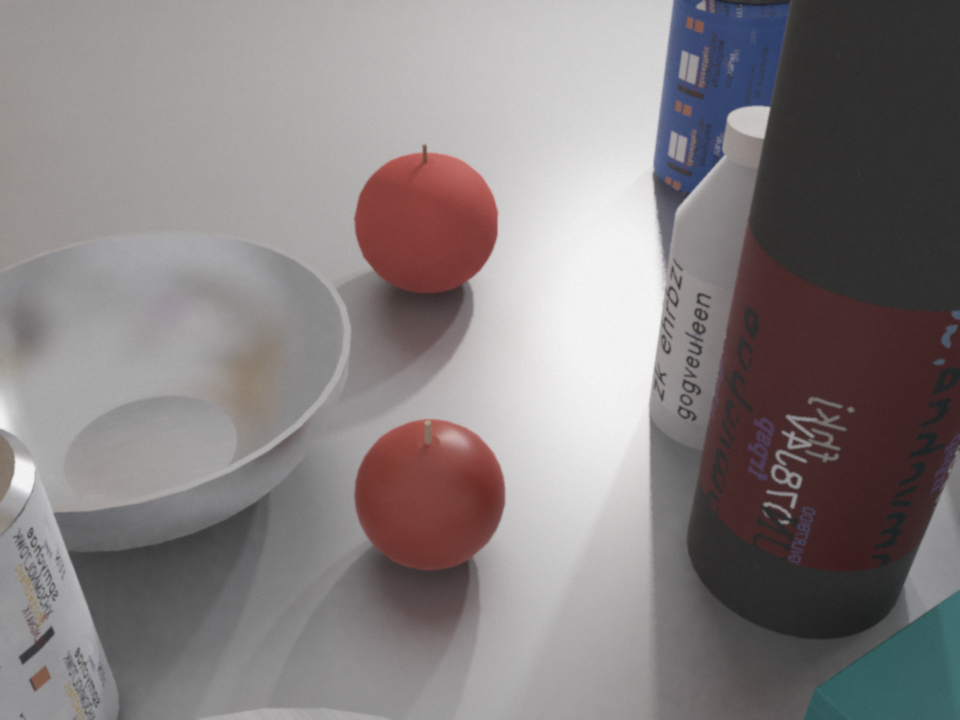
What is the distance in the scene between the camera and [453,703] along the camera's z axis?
366 mm

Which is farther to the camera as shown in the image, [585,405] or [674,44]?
[674,44]

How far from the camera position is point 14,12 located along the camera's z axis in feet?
3.042

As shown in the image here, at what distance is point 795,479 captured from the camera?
0.346 m

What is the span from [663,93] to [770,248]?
0.360 m

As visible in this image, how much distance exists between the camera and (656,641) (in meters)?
0.388

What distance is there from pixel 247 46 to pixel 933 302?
0.709m

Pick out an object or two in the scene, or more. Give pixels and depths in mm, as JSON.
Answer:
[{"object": "bowl", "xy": [166, 378], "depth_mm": 502}]

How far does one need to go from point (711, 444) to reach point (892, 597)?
0.093m

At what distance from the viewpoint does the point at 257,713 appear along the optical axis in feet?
1.135

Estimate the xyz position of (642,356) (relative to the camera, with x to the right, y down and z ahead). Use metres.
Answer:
(0.085, -0.002, 0.528)

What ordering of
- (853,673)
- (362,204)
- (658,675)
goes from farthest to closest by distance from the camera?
(362,204), (658,675), (853,673)

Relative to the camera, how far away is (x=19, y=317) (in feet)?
1.582

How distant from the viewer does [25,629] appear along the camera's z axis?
0.292m

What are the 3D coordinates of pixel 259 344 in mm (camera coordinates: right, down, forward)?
(-109, -8, 500)

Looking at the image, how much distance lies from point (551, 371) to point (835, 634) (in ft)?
0.630

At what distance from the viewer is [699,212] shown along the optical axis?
0.417m

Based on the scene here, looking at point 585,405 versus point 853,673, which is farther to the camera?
point 585,405
